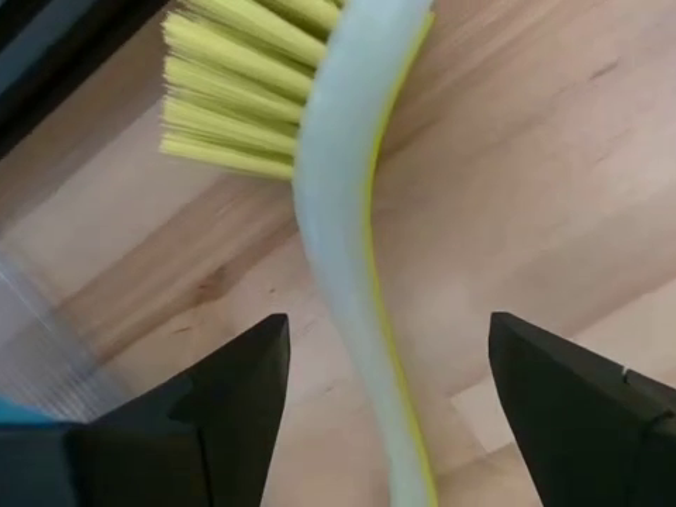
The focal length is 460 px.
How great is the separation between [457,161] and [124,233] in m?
0.095

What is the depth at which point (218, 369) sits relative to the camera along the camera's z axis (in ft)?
0.247

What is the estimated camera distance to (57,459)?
3.4cm

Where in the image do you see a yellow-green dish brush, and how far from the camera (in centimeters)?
(337, 211), 9.8 centimeters

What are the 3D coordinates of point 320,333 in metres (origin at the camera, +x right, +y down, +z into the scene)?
(-0.005, 0.023, 0.133)

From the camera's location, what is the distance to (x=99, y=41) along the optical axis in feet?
0.373

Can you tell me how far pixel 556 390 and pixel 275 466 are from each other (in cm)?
10.3

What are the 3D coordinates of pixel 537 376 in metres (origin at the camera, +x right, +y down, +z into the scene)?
(0.037, 0.023, 0.082)

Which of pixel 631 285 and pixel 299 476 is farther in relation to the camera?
pixel 299 476

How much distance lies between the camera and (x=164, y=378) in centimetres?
14.5

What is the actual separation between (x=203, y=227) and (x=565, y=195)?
0.318 ft

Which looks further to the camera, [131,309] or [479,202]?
[131,309]

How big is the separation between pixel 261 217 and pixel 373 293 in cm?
3.9

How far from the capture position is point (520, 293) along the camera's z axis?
12.2 centimetres

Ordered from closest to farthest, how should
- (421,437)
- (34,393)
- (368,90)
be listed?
(368,90)
(421,437)
(34,393)

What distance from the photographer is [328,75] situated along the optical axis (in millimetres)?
85

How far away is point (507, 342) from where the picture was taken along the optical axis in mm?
94

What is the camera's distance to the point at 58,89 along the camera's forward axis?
12.1cm
